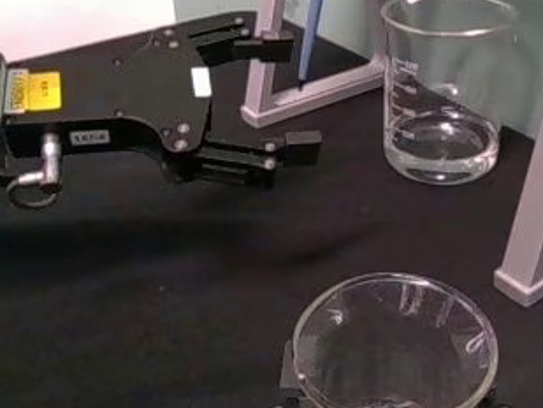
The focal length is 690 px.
How distant is the spot at [366, 357] from the black bench at [6, 400]? Tell me briefly.

Around 25.0 centimeters, point to point.

How distant is the spot at [97, 271] from the spot at [134, 20]? Tell me briefly.

Around 74.3 centimeters, point to point.

How distant is the spot at [325, 206] from the spot at [433, 2]? Tell me briefly.

Around 17.3 centimeters, point to point.

How distant is the spot at [171, 218] from the spot at [427, 169]? Tell me briefly.

Around 18.1 centimeters, point to point.

What distance is the spot at [427, 169] from the camera at? Tell me briefly.

48.5 centimeters from the camera.

So how far away from us is the spot at [97, 271] in this picture? Tell me briefly.

Close to 43.7 centimeters.

